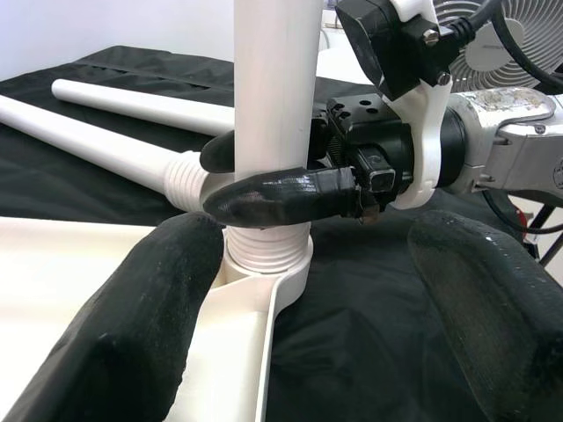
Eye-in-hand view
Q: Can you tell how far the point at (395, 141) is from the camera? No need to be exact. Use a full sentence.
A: Seen from the camera, the point at (395, 141) lies at a depth of 17 centimetres.
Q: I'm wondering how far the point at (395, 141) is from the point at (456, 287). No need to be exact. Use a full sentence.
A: Taking depth into account, the point at (456, 287) and the point at (395, 141) are 10 centimetres apart.
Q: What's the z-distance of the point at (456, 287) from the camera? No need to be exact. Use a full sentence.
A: The camera sees the point at (456, 287) at a depth of 8 centimetres.
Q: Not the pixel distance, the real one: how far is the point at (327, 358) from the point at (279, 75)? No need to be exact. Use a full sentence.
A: Taking depth into account, the point at (327, 358) and the point at (279, 75) are 15 centimetres apart.
